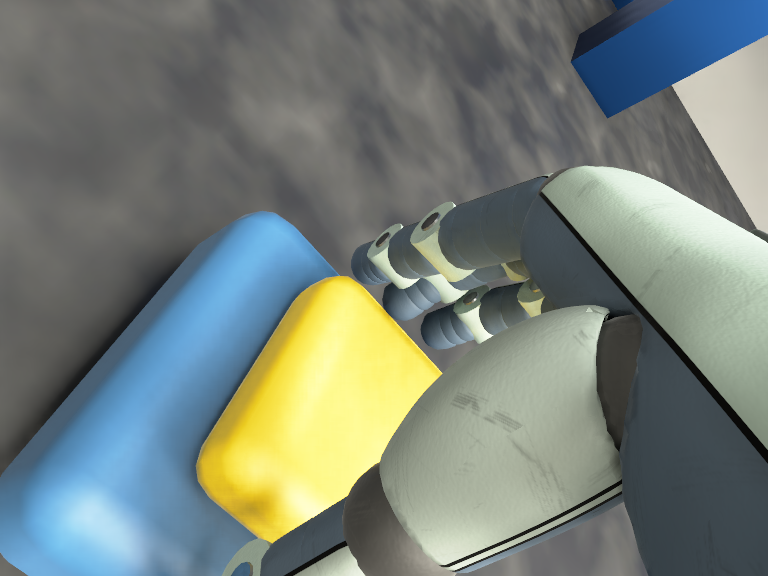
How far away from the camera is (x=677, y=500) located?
65 millimetres

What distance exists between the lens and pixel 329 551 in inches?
3.80

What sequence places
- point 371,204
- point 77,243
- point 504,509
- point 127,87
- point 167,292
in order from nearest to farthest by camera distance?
point 504,509
point 167,292
point 77,243
point 127,87
point 371,204

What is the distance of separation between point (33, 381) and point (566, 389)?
0.150 metres

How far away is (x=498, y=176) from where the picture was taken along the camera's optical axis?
0.404 m

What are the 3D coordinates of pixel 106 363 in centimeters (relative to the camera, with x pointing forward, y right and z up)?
(14.8, -6.0, -1.6)

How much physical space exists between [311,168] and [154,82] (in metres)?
0.071

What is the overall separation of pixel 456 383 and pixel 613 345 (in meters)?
0.020

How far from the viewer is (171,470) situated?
0.431 ft

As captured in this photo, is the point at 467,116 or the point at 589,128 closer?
the point at 467,116

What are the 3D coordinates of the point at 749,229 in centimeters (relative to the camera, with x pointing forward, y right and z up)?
(84.9, 45.6, 7.3)

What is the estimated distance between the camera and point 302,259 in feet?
0.577

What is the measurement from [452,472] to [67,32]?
0.204m

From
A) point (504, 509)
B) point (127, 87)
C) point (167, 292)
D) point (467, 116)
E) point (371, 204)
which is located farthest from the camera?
point (467, 116)

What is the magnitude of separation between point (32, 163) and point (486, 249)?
0.138 metres

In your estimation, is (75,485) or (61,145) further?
(61,145)

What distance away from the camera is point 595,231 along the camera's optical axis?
9.6cm

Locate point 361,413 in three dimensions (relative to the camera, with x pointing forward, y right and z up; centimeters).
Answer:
(14.5, -0.5, -2.7)

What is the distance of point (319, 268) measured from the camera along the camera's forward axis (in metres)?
0.180

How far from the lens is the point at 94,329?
19.3 cm

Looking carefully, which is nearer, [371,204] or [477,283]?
[477,283]

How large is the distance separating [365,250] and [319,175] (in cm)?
11.5

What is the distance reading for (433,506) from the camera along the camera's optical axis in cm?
8.5
